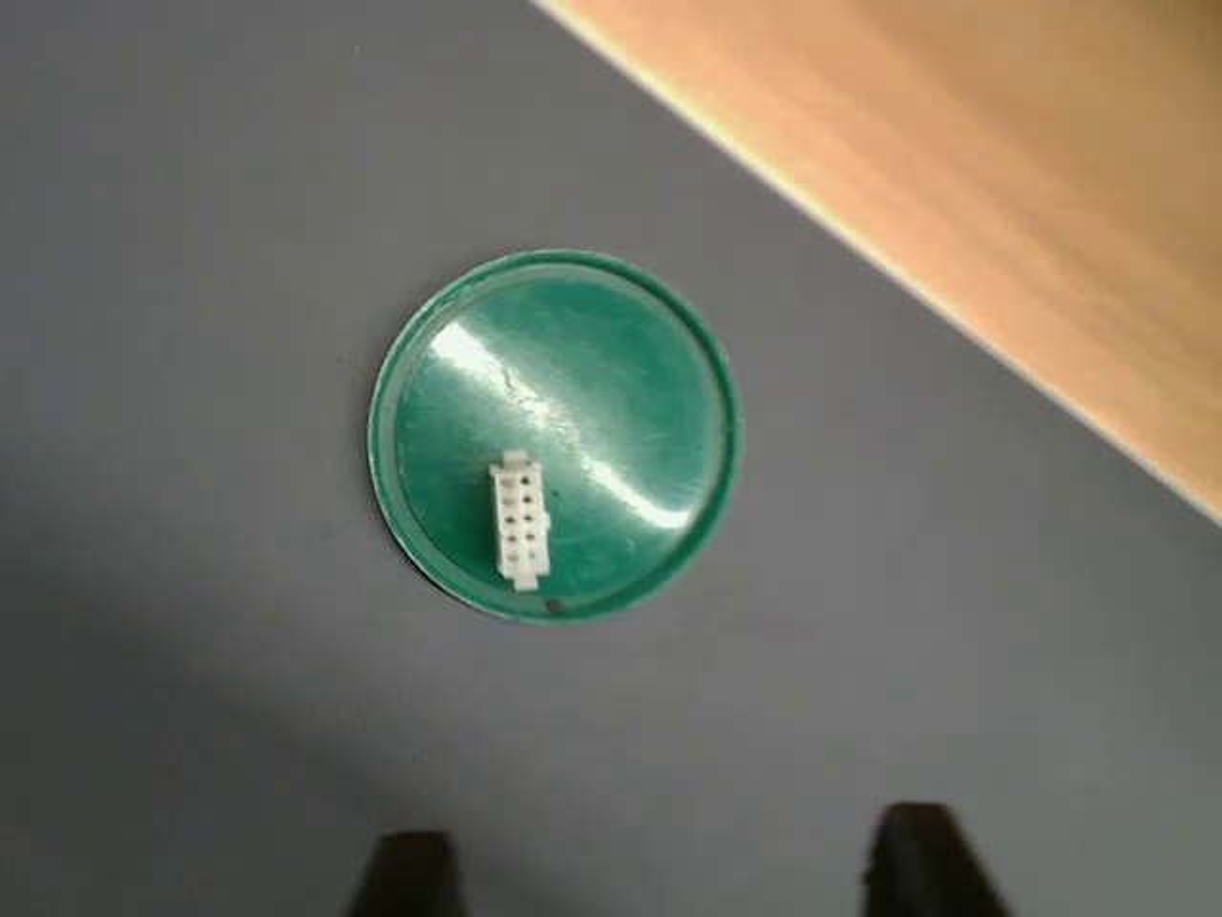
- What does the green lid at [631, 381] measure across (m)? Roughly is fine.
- 0.09 metres
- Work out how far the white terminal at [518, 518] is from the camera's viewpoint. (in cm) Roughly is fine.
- 27 centimetres
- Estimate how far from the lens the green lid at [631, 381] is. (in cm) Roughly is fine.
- 29 centimetres
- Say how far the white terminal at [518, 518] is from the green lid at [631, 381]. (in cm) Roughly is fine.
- 5 centimetres
